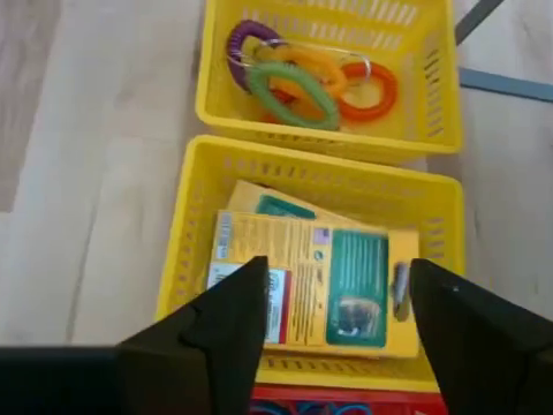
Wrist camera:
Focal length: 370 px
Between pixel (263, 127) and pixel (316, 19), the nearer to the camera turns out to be pixel (263, 127).
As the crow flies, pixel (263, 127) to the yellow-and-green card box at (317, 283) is 8.8 cm.
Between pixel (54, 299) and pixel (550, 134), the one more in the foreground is pixel (54, 299).
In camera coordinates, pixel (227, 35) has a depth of 23.7 cm.
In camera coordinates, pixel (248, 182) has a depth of 21.8 cm.
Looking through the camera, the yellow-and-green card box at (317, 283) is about 20.2 cm away.
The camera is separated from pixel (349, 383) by 17.2 cm.
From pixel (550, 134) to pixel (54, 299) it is 37.8 cm.
